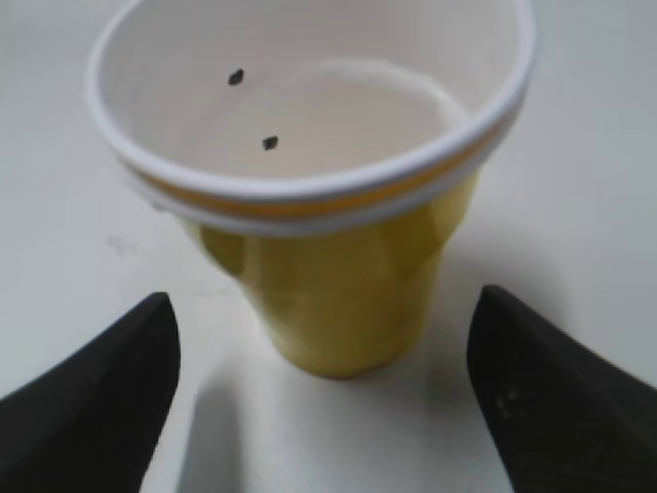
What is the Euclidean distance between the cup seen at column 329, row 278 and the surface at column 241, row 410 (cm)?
6.7 centimeters.
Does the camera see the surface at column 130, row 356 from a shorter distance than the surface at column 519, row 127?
Yes.
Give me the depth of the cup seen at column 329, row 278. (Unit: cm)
8.1 centimeters.
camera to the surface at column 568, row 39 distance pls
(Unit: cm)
21.3 centimeters.
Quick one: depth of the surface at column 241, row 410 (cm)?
13.1 centimeters.
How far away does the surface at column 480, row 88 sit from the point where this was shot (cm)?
9.2 centimeters.
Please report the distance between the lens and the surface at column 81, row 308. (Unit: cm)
15.5 centimeters.
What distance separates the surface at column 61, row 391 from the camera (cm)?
7.7 centimeters.
